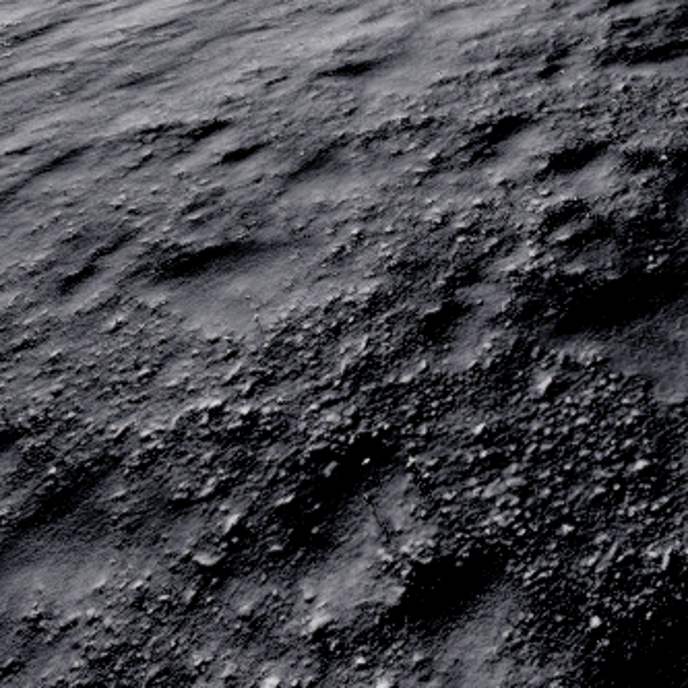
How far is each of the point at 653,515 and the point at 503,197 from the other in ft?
10.8

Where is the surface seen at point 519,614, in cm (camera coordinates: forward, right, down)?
(392, 102, 149)

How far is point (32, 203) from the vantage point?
29.4 ft

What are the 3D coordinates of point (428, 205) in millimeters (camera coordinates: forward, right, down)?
(6396, 848, -1385)

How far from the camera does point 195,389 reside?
5792 millimetres

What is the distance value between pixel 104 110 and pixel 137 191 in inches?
122

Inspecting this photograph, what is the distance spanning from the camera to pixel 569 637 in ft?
12.3

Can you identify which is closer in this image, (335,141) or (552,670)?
(552,670)

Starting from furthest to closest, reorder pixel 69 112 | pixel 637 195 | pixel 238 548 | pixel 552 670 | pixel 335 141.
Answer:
pixel 69 112, pixel 335 141, pixel 637 195, pixel 238 548, pixel 552 670

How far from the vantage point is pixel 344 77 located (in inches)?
353

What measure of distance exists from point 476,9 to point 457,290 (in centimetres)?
633

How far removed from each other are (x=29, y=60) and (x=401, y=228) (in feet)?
37.0

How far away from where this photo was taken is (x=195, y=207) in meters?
7.68

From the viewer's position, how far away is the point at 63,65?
13.0 meters

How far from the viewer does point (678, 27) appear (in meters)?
7.36

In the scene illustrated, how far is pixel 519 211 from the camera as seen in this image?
5911 mm

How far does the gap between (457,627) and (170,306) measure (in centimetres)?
399

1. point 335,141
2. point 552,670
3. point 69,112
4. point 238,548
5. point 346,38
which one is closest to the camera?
point 552,670

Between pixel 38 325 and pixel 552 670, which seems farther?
pixel 38 325

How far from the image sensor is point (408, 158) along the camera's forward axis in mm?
7058

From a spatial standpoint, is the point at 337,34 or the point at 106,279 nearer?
the point at 106,279

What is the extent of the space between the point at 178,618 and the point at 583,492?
2.61 meters

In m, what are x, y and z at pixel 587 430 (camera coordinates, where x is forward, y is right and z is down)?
(4.40, 1.65, 0.57)
